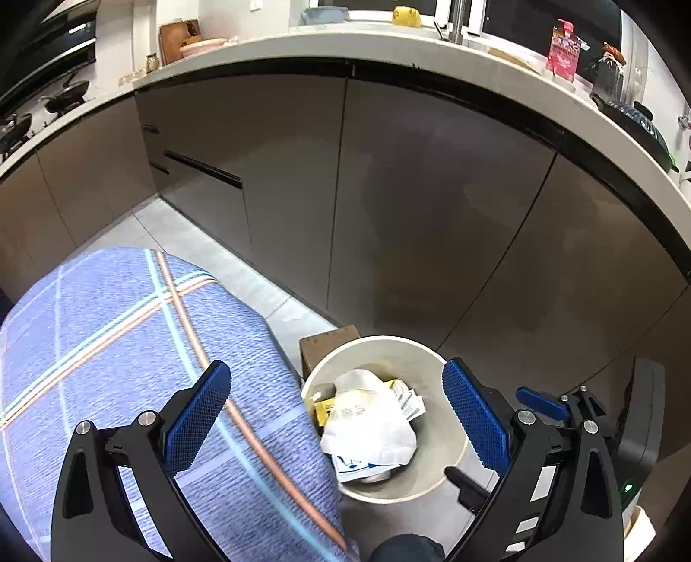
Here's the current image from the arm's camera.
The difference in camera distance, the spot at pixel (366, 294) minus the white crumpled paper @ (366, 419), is 321mm.
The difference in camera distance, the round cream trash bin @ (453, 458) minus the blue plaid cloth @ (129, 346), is 64mm.
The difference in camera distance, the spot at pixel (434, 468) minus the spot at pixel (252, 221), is -516mm.
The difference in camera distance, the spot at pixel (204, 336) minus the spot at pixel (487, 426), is 117mm.
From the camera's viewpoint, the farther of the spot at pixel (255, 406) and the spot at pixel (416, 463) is the spot at pixel (416, 463).
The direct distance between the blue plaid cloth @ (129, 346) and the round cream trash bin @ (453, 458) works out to 337mm.
